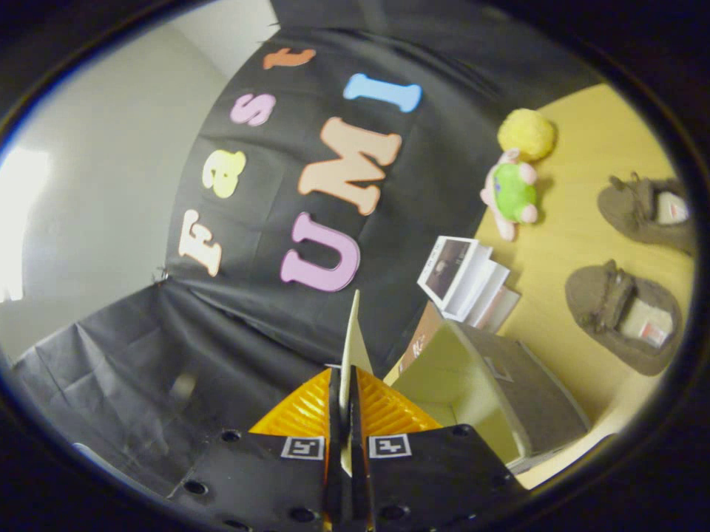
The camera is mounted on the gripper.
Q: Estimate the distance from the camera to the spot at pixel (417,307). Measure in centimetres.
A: Roughly 94.4 centimetres
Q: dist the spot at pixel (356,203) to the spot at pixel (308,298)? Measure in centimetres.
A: Roughly 49.1 centimetres
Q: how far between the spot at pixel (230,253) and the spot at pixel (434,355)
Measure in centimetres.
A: Roughly 103.2 centimetres
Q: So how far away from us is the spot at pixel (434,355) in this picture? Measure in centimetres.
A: Roughly 32.4 centimetres
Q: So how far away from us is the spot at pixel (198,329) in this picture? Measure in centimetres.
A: Roughly 88.8 centimetres
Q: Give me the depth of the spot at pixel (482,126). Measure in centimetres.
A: Roughly 67.8 centimetres
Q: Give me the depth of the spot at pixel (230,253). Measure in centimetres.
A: Roughly 104.1 centimetres
